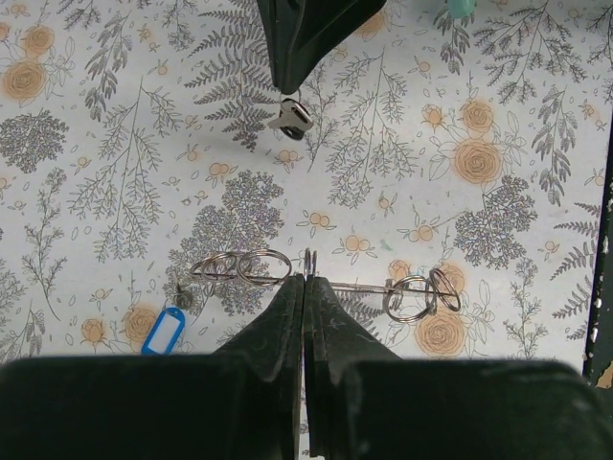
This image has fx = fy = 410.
the spot at (x=503, y=86) distance from viewpoint (inches) = 14.1
the spot at (x=164, y=202) distance from lens (inches) = 13.8
range to the spot at (x=351, y=266) (inches) = 13.2
the spot at (x=553, y=17) depth value (inches) = 14.6
range to the spot at (x=370, y=198) (inches) = 13.6
the spot at (x=147, y=309) / the spot at (x=351, y=266) distance (inches) = 6.6
